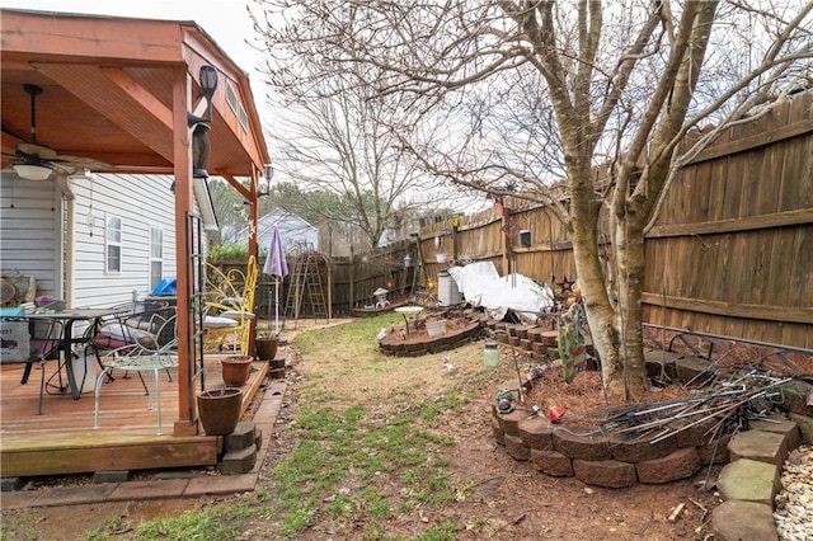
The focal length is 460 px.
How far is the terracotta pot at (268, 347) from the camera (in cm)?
584.8
